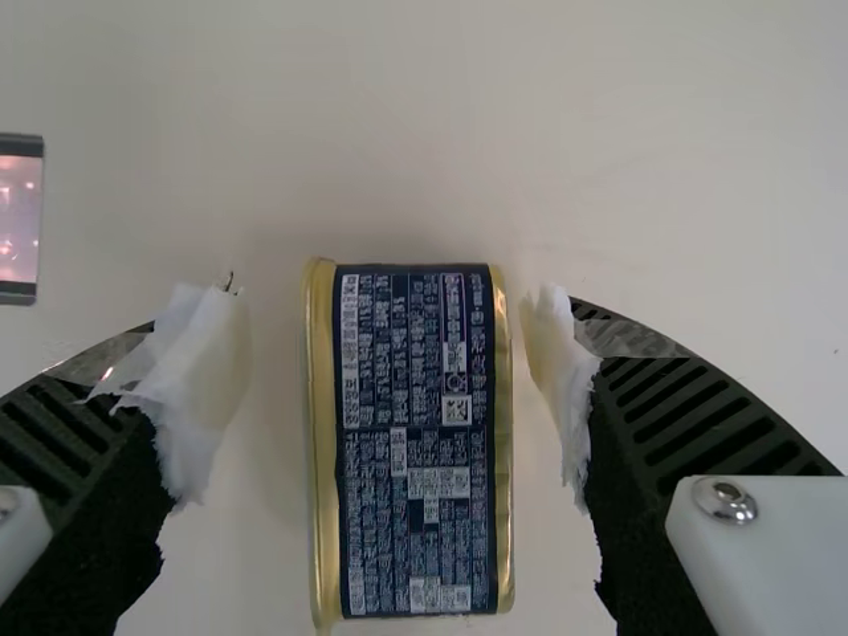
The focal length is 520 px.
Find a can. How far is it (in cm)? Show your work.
Pixel: (407, 350)
Opposite edges: (308, 444), (512, 440)
Apparent size = sqrt((512 - 308)**2 + (444 - 440)**2) = 204 px
True size ~ 5.1 cm
Distance = focal length * true size / apparent size = 520 * 5.1 / 204 = 13.0 cm
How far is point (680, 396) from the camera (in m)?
0.089
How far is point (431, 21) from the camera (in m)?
0.179
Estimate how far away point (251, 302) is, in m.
0.184
